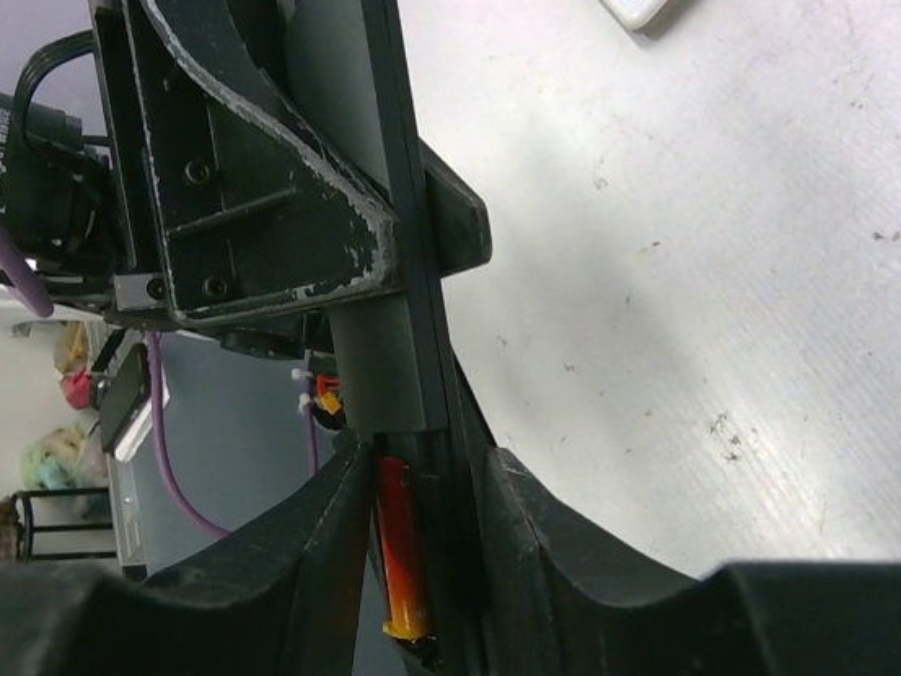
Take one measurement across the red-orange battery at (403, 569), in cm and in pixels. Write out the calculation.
Physical span: about 4.0 cm
Opposite edges: (397, 460), (408, 639)
Span in the image = sqrt((408 - 397)^2 + (639 - 460)^2) = 179 px
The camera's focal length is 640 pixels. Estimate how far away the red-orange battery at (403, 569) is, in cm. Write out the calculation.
Depth = focal length * physical span / span in the image = 640 * 4.0 / 179 = 14.3 cm
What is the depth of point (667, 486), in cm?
30.9
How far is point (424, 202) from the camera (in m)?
0.128
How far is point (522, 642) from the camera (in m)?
0.081
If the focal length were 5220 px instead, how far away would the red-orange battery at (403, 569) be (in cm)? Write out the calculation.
Depth = focal length * physical span / span in the image = 5220 * 4.0 / 179 = 116.6 cm
